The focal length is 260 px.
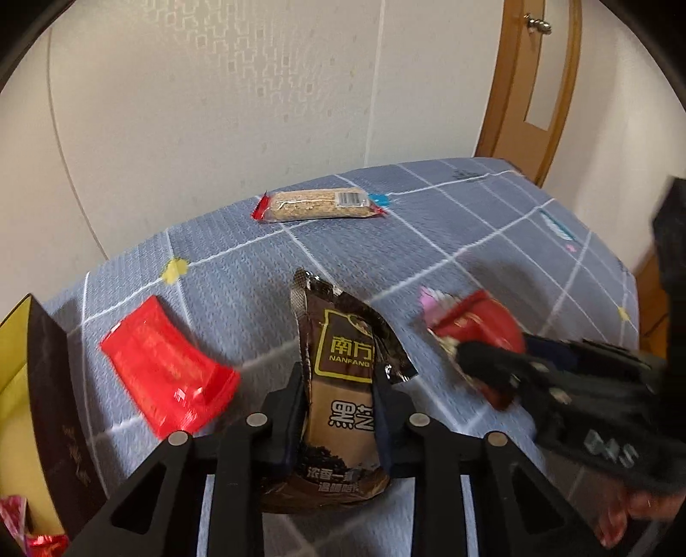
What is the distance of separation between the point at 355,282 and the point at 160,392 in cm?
14.7

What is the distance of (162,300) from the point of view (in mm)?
166

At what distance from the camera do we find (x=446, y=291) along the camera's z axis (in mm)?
189

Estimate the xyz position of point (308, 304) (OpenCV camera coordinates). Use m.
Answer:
(-0.014, 0.004, 0.126)

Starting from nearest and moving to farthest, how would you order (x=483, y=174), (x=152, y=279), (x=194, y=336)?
(x=194, y=336)
(x=152, y=279)
(x=483, y=174)

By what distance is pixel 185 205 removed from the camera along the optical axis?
0.259 meters

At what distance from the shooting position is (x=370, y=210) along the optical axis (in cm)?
23.4

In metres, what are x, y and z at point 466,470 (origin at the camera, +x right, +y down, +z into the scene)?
(0.040, 0.054, 0.061)

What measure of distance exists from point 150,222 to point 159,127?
111 millimetres

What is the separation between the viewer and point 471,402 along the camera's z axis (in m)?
0.132

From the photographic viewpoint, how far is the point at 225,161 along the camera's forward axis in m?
0.255

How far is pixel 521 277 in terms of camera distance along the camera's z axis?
0.682ft

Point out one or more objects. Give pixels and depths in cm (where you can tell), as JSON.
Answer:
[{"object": "brown sachet", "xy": [343, 386], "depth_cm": 9.9}, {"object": "flat red wrapper", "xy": [167, 377], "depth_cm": 11.6}, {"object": "wooden door", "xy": [532, 86]}, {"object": "grain bar", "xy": [317, 206], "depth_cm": 22.4}, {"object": "dark box", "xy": [52, 411]}, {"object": "grey-blue cloth", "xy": [472, 240], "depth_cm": 23.6}]

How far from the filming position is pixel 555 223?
0.988 feet

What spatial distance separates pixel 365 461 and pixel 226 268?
166mm

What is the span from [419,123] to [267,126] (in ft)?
0.898

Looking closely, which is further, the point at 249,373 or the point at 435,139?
the point at 435,139

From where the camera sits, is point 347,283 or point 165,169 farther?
point 165,169
